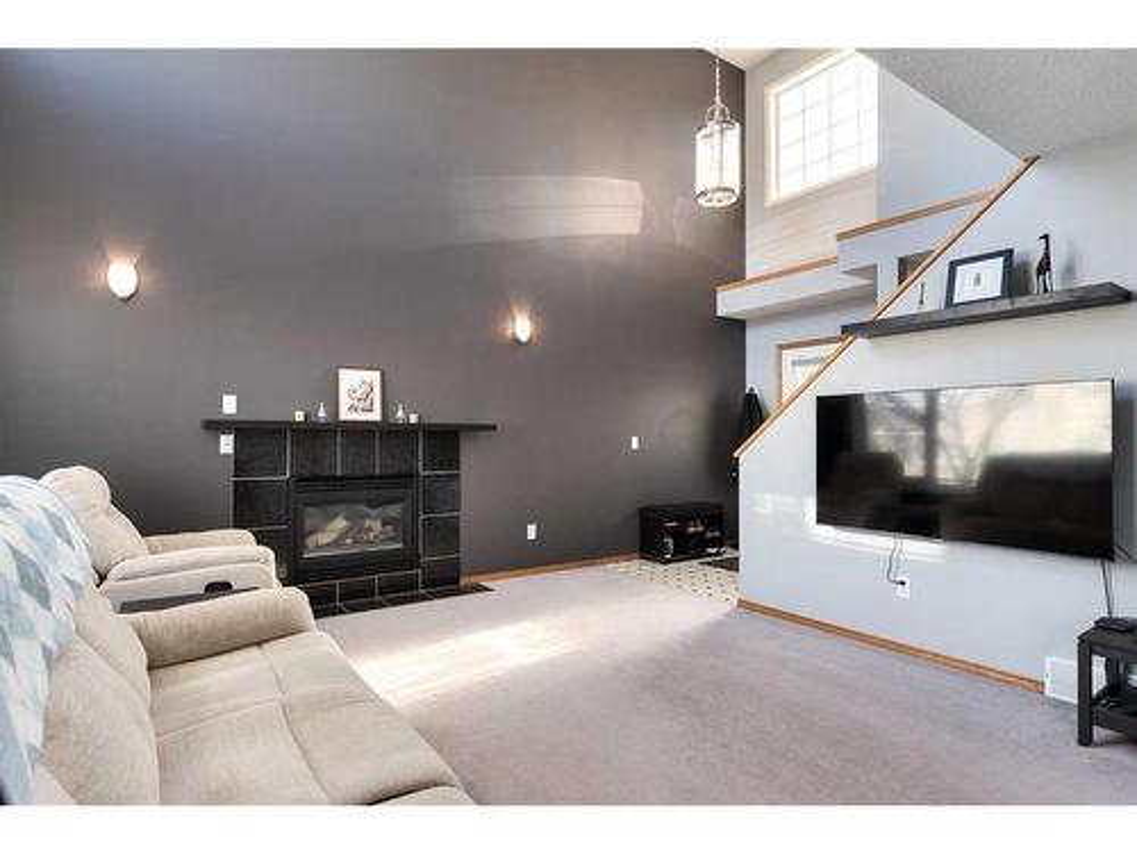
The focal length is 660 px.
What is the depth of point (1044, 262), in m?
2.869
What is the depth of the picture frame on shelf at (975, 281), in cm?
307.6
